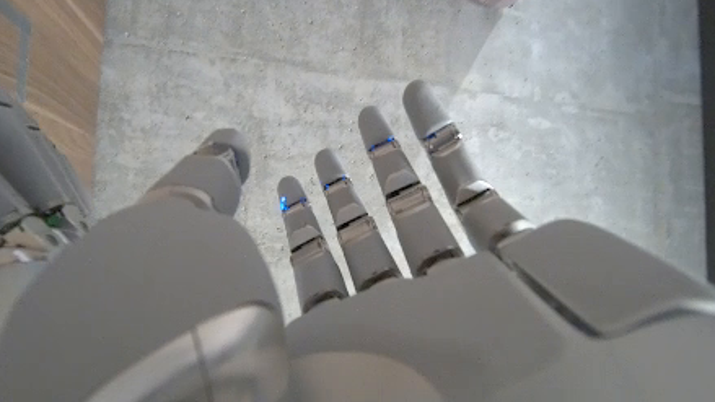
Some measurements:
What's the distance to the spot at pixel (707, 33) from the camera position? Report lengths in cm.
111.2 centimeters.
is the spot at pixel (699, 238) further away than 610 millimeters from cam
Yes.
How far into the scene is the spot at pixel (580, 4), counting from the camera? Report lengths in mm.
999 millimeters.
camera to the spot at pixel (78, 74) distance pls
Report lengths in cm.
57.3 centimeters.
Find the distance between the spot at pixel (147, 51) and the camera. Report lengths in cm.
68.3 centimeters.
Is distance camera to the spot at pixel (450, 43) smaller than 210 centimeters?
Yes.
